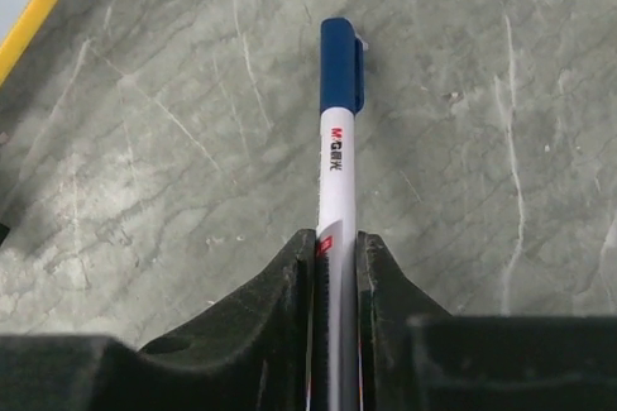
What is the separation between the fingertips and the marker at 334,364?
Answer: 4.3 cm away.
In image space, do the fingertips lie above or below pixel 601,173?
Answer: In the image, the fingertips are below pixel 601,173.
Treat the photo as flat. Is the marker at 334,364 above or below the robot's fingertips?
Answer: In the photo, the marker at 334,364 is below the robot's fingertips.
